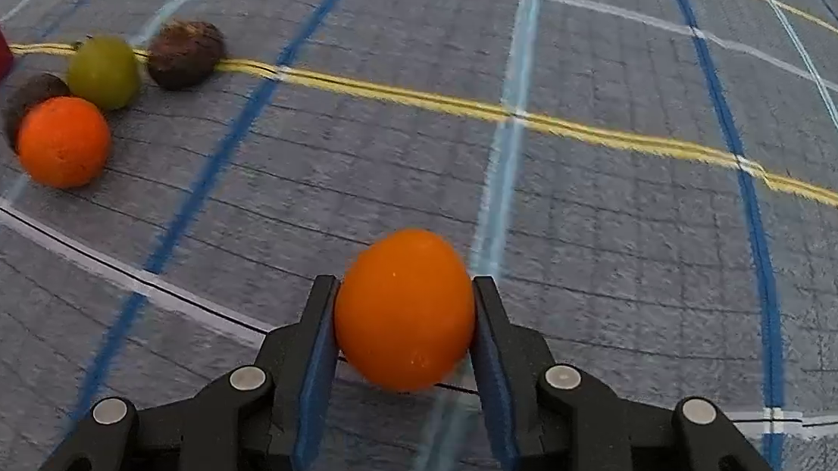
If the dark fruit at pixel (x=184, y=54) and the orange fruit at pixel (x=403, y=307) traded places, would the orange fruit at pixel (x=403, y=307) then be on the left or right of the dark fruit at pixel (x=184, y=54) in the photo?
left
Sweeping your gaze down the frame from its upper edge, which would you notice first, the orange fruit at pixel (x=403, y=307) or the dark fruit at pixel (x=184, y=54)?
the dark fruit
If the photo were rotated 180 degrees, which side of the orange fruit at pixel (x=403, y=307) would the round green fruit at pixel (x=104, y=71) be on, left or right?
right
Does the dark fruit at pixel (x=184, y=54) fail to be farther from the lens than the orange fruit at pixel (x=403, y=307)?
no
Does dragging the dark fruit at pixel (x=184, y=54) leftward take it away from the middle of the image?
yes
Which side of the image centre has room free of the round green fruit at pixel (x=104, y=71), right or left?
right
